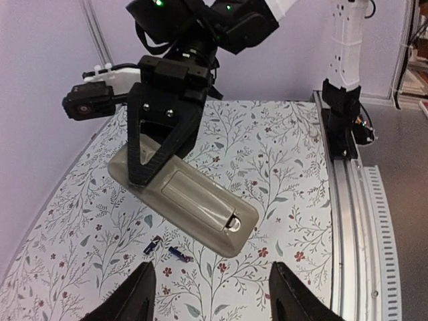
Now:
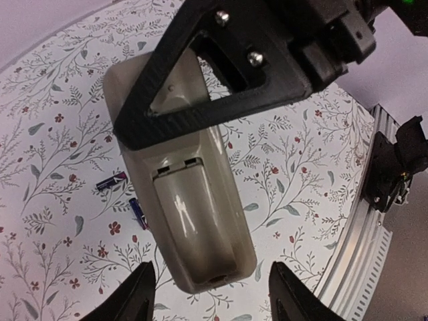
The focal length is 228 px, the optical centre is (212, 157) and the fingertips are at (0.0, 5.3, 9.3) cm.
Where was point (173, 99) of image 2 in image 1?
[149, 154]
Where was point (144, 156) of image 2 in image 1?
[152, 187]
